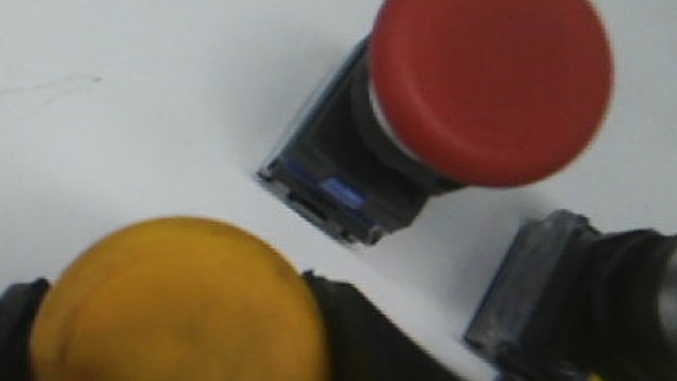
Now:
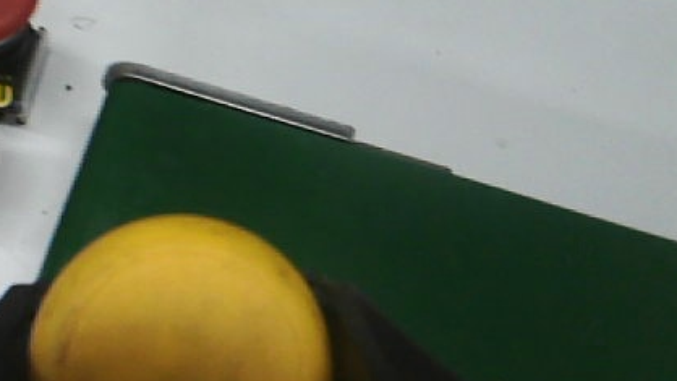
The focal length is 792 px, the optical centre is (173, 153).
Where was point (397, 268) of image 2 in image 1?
out of view
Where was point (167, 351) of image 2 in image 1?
moved
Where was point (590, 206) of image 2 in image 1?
out of view
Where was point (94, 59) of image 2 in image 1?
out of view
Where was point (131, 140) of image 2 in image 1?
out of view
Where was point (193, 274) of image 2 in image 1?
moved
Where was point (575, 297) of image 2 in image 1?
out of view
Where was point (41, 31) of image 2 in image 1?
out of view
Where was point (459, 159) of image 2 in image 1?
out of view
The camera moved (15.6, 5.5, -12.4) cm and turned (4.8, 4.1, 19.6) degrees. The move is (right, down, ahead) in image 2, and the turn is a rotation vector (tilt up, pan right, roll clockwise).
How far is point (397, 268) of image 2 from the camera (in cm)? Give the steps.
In image 1: out of view, so can't triangulate
Depth: about 23.8 cm
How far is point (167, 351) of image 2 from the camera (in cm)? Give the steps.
In image 1: it moved, so can't triangulate
Depth: about 9.8 cm
